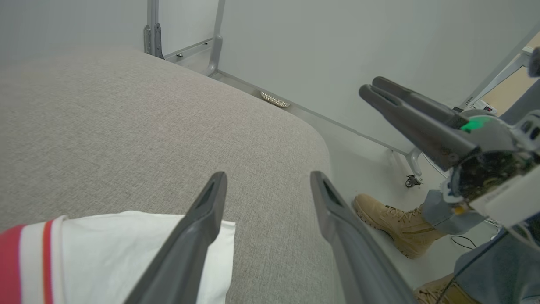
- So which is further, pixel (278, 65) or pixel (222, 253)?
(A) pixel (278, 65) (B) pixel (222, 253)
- (A)
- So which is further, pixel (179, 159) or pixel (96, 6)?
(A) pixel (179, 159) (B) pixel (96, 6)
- (B)
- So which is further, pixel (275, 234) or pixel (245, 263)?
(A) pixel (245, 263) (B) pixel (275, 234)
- (B)
